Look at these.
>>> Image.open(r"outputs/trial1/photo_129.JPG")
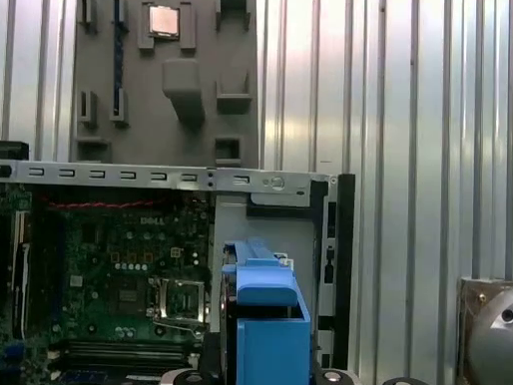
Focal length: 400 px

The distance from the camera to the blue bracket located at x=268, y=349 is 0.11 m.
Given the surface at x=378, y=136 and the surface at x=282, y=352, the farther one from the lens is the surface at x=378, y=136.
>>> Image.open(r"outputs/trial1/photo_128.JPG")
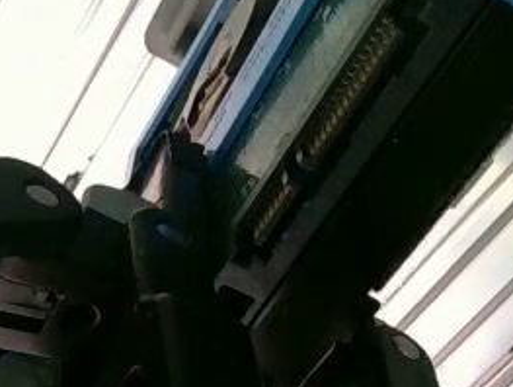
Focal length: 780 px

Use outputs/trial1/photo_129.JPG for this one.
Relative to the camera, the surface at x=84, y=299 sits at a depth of 0.42 m.
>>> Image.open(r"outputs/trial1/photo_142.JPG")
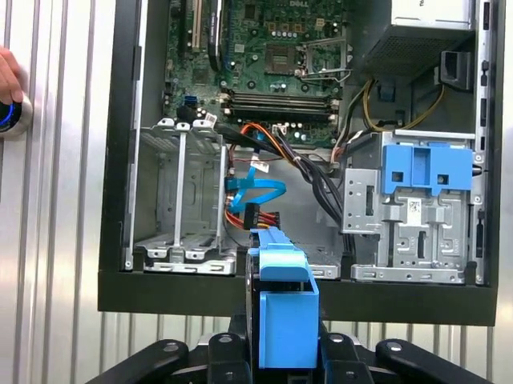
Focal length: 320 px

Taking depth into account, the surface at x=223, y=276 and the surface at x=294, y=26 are 0.35 m apart.
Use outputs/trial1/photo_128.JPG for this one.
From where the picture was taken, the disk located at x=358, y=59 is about 0.11 m away.
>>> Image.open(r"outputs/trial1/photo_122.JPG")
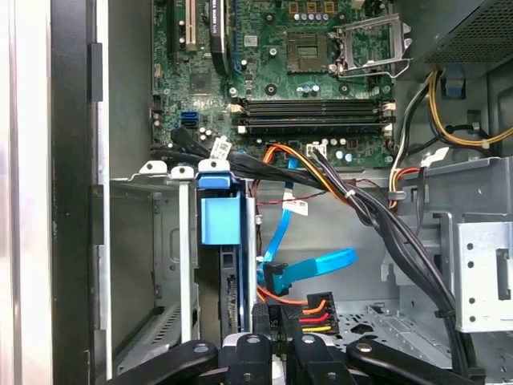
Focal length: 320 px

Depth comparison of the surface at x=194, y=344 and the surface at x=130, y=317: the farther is the surface at x=130, y=317.
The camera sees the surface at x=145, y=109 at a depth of 0.30 m.
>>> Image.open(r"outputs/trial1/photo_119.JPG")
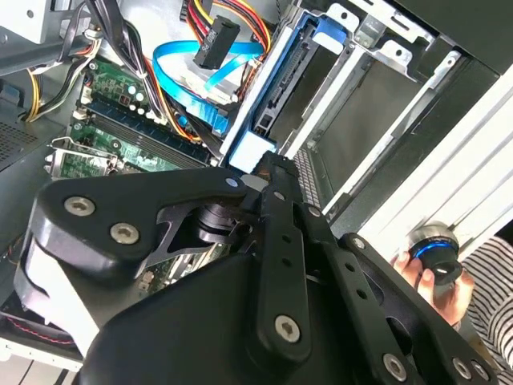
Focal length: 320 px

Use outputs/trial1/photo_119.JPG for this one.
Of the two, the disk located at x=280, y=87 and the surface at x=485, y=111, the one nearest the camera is the disk located at x=280, y=87.
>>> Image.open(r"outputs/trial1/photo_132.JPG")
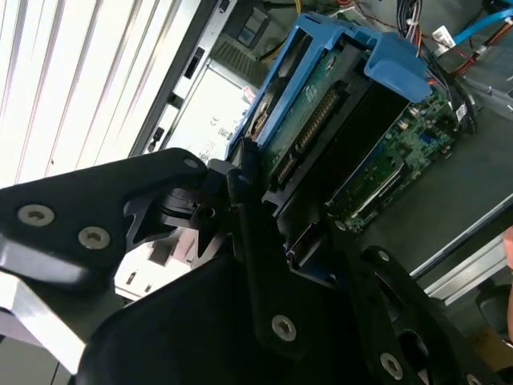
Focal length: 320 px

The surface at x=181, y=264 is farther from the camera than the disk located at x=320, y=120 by 0.50 m.
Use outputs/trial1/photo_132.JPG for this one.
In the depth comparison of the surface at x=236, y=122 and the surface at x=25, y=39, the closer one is the surface at x=236, y=122.
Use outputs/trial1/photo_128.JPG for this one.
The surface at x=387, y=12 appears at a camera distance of 0.11 m.
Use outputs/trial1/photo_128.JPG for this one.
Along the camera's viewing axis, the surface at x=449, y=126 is 0.11 m out.
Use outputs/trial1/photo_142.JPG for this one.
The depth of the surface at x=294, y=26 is 0.44 m.
